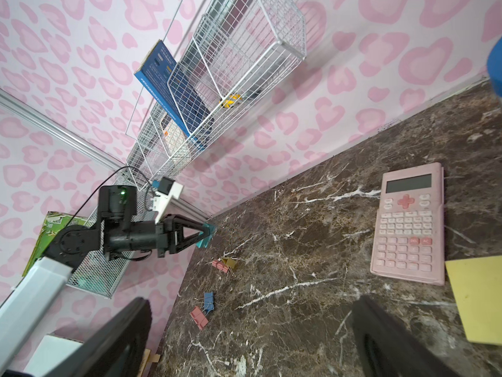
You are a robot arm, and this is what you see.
[INFO] forward distance from the fingertips along the approach axis to the pink calculator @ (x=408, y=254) (centimetres): 15
[INFO] L/R of the pink calculator w.r.t. gripper: right
